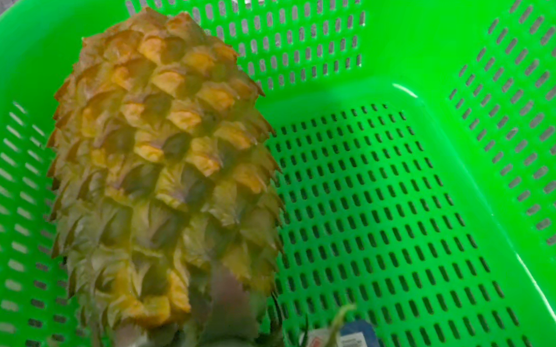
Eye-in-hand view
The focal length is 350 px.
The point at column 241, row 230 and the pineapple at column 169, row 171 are 0.029 meters apart.
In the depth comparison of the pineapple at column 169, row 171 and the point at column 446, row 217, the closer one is the pineapple at column 169, row 171.
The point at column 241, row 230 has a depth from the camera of 0.114 meters.
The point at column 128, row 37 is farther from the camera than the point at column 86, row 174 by 0.030 meters.
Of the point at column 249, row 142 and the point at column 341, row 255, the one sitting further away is the point at column 341, row 255.
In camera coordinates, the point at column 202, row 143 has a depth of 0.115 meters.
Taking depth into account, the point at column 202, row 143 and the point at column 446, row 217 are 0.139 meters apart.
